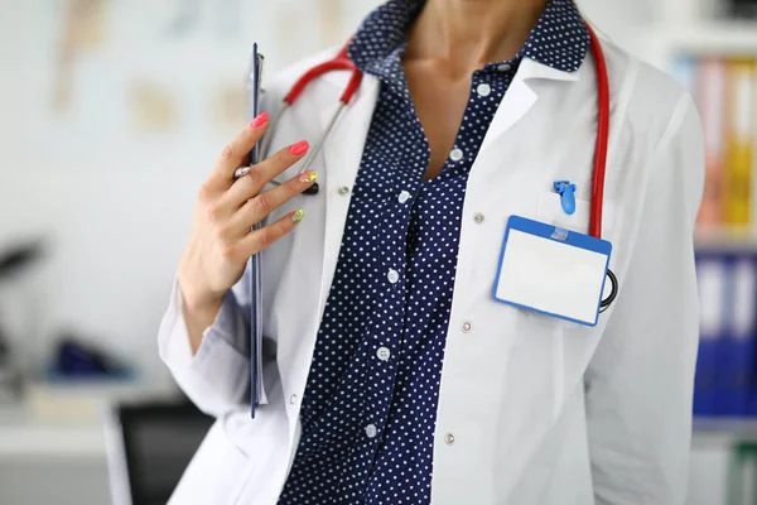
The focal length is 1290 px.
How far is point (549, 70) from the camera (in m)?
1.291
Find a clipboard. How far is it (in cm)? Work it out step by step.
Pixel: (256, 258)
Edge pixels: (254, 417), (256, 43)
Apparent size = √((256 - 254)² + (417 - 43)²) = 374 px
Real size ≈ 36.6 cm
Depth = focal length × real size / apparent size = 1290 × 36.6 / 374 = 126.2 cm
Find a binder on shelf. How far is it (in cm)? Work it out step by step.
Pixel: (739, 143)
Edge pixels: (737, 229), (741, 58)
Apparent size = √((741 - 737)² + (229 - 58)²) = 171 px
Real size ≈ 26.1 cm
Depth = focal length × real size / apparent size = 1290 × 26.1 / 171 = 196.9 cm
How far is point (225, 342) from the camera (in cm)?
133.9
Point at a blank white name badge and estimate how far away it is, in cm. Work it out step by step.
Pixel: (551, 270)
Edge pixels: (502, 249), (602, 293)
Apparent size = √((602 - 502)² + (293 - 249)²) = 109 px
Real size ≈ 10.5 cm
Depth = focal length × real size / apparent size = 1290 × 10.5 / 109 = 124.3 cm
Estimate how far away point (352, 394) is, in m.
1.276
